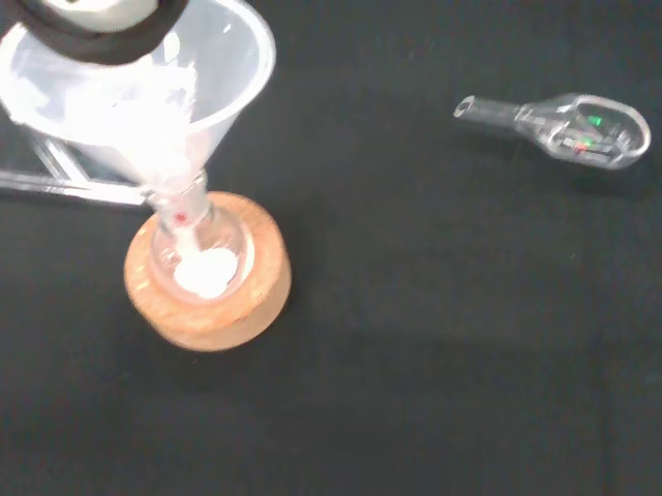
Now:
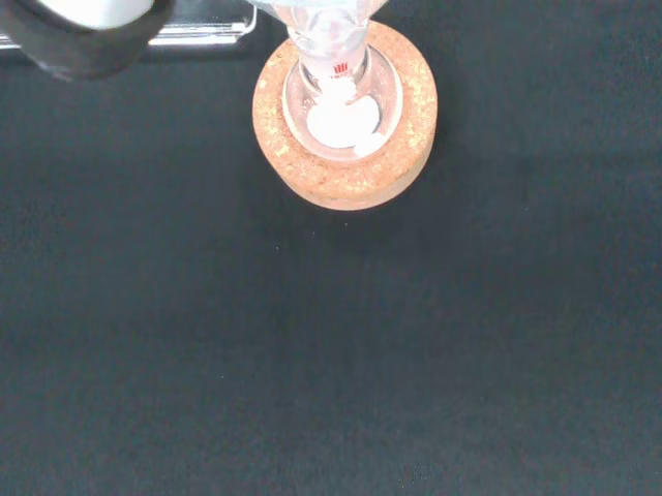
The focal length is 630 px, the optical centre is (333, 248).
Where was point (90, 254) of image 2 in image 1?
out of view
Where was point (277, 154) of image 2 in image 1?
[138, 287]
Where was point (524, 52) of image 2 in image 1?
[372, 245]
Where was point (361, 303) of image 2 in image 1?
[187, 438]
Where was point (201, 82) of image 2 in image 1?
[105, 228]
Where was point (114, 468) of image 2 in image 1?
out of view
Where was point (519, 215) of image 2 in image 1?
[344, 377]
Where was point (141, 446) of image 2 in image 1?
out of view
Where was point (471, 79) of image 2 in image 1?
[325, 259]
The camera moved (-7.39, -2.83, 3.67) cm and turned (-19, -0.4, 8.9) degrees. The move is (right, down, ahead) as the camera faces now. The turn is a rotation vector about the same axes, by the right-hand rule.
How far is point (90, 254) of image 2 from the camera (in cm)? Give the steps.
In image 1: out of view, so can't triangulate
Estimated depth ≈ 30.3 cm
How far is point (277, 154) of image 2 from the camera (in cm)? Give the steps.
In image 1: (138, 287)
Lens distortion: small
Corrected for the turn = (138, 287) rotated by (19, 0.4, -8.9) degrees = (130, 106)
Shift in x = 130 − 277 = -147 px
Pixels from centre = 130 − 333 = -203 px
Depth = (focal length × move right − pixels from centre × move ahead) ÷ shift = (630 × (-7.39) − (-203) × 3.67) ÷ (-147) = (-4655.7 − (-745.01)) ÷ (-147) = -3910.69 ÷ (-147) = 26.6 cm
